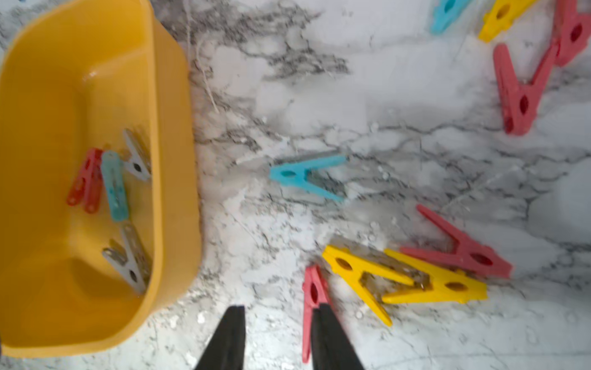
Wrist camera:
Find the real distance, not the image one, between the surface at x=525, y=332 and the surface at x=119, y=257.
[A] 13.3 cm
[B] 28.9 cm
[B]
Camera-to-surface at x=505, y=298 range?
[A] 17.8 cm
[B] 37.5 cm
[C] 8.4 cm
[A]
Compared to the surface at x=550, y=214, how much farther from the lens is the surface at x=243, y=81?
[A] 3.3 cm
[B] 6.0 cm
[B]
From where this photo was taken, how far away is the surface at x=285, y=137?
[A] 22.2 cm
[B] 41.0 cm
[A]
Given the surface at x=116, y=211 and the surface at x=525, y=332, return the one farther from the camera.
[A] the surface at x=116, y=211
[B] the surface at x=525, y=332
[A]
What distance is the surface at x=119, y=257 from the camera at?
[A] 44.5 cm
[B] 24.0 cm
[B]
